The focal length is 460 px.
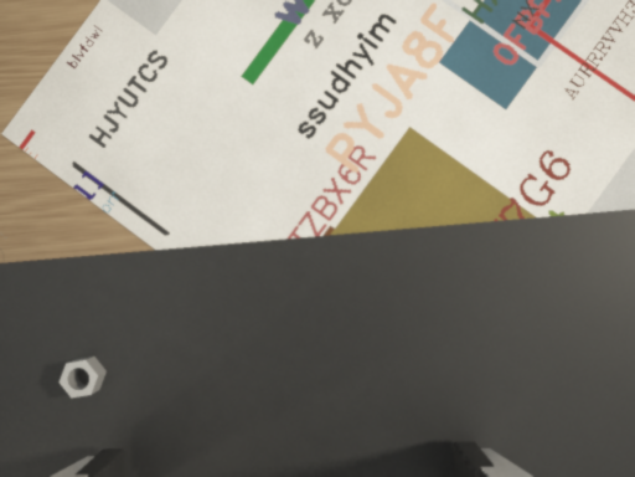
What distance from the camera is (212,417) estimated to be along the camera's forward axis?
0.435 ft

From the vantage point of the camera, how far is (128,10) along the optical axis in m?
0.138

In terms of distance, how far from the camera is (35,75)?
138mm

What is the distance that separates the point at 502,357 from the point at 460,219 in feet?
0.133

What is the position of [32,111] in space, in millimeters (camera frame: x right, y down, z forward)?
(-84, -38, 138)

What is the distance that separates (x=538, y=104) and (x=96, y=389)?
5.88 inches

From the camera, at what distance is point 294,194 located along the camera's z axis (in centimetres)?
13.5

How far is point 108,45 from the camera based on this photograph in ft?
0.452

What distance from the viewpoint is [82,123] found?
137 mm

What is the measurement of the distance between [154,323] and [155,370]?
0.044 feet

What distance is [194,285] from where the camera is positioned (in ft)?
0.439

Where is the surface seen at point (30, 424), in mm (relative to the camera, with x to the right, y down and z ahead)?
(-83, 53, 134)

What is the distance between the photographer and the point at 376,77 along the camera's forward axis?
0.135 m

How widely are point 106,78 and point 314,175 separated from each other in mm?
68
